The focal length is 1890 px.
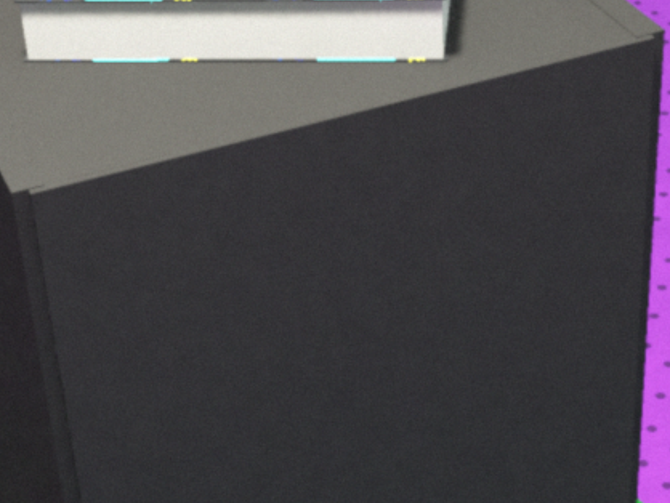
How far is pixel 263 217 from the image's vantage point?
0.790 metres

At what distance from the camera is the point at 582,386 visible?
91.3cm

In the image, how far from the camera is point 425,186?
0.815m

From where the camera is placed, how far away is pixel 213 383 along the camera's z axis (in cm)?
82.5

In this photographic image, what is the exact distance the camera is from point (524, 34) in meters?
0.832

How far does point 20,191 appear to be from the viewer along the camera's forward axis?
0.743 metres
